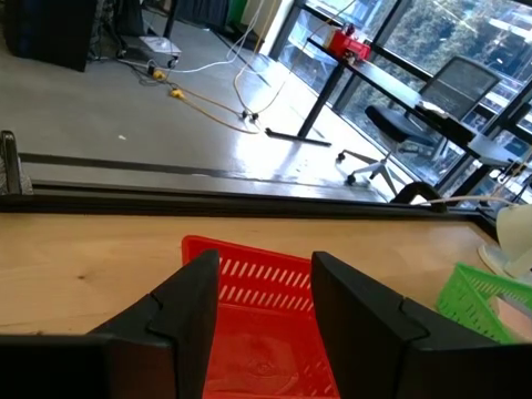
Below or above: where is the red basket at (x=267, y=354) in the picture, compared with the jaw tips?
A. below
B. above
A
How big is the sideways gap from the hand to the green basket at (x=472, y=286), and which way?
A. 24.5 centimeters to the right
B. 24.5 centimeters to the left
A
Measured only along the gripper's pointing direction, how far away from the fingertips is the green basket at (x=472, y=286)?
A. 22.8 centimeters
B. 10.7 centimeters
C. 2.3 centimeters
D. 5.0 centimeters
A
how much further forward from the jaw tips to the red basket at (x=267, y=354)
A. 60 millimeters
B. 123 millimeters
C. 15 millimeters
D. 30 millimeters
B
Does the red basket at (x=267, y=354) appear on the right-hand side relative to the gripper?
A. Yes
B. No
A
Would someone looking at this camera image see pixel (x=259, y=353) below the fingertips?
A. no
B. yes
B
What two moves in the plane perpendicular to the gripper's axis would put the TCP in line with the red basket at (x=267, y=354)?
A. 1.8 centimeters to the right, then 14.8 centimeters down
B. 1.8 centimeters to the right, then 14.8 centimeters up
A
